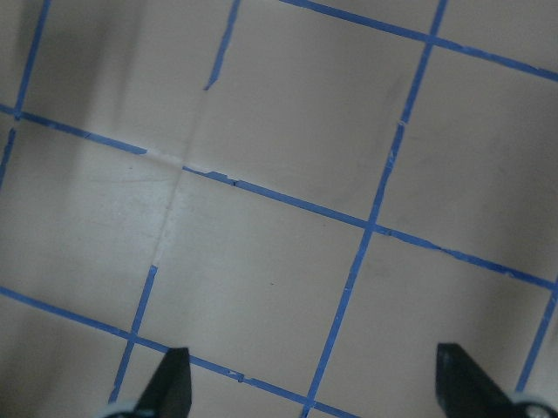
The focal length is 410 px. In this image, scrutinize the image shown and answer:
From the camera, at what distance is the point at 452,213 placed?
0.496 metres

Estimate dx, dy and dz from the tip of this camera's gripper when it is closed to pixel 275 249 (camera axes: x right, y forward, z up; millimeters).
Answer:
(-19, 356, 6)

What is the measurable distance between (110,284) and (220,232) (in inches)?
6.45

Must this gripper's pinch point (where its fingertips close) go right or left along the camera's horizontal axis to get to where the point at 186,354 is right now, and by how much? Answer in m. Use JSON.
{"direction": "left", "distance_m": 0.045}

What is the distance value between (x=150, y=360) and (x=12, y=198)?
0.286 metres

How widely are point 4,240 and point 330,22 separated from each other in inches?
20.29

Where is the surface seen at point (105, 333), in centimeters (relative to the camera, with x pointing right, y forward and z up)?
(-23.3, 53.9, -16.6)

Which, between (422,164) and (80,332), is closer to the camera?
(422,164)

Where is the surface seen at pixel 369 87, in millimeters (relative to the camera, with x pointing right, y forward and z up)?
(109, 499, 150)

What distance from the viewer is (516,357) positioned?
0.495 meters

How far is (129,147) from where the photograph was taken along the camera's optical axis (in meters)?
0.527

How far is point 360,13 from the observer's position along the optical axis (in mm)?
497

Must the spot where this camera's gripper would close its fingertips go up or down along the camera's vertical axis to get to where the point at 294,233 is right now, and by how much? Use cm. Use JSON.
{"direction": "up", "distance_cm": 2.6}

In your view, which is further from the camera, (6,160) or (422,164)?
(6,160)

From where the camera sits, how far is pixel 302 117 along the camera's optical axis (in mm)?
507

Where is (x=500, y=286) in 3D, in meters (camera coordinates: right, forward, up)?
(0.267, 0.494, -0.095)

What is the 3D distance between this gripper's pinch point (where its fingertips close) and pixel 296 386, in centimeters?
39.8

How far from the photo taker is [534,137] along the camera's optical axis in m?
0.484

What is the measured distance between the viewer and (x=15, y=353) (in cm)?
55.1

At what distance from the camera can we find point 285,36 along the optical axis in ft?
1.657

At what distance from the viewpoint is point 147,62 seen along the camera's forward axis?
52.1 centimetres

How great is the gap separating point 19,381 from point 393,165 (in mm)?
578

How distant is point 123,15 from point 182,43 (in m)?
0.087

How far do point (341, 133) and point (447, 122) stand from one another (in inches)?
5.06
